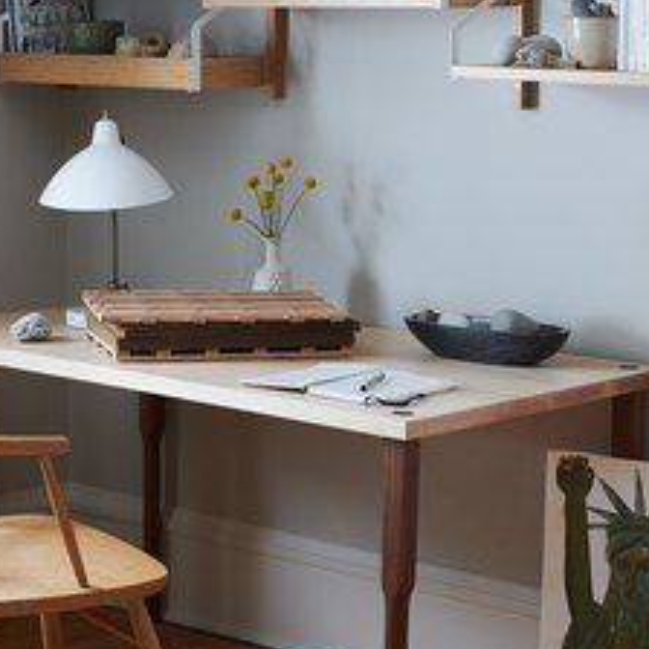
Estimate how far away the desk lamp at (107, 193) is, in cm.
460.2
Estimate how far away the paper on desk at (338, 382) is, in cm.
408.6
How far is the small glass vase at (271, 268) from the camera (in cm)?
479.3
